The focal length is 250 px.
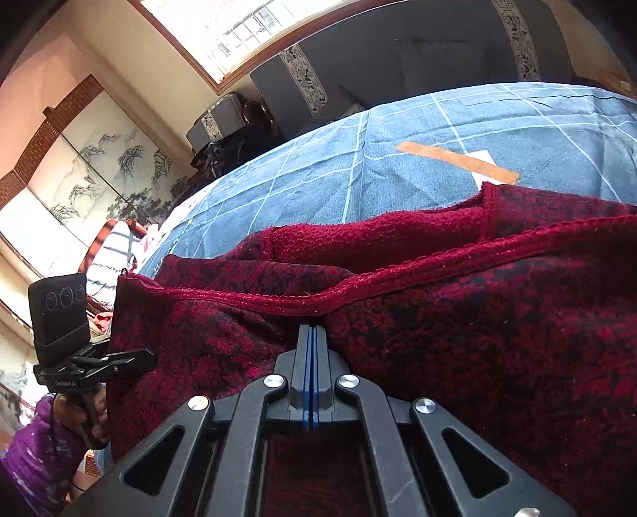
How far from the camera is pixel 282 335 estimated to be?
127 millimetres

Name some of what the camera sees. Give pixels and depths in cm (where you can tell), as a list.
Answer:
- bedspread (358, 167): 23.8 cm
- painted screen (92, 167)

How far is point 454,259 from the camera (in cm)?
8.1

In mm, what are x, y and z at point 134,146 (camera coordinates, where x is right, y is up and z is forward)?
(-1455, 982, 1350)

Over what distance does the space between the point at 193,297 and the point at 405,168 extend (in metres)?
0.204

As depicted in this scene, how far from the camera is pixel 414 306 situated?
8.6cm

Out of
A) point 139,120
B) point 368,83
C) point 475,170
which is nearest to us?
point 475,170

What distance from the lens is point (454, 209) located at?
0.138 metres

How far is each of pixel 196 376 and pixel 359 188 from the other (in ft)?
0.659

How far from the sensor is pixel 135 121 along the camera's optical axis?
127.6 cm

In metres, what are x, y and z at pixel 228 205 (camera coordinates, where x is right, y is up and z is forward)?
(-0.149, 0.108, 0.380)

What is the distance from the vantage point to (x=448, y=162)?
0.176 m

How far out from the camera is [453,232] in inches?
4.70

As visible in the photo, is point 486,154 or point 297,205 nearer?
point 486,154

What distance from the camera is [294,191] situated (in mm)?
281

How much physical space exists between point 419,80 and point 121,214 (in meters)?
2.100

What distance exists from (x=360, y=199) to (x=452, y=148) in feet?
0.341

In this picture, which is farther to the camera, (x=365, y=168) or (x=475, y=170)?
(x=365, y=168)
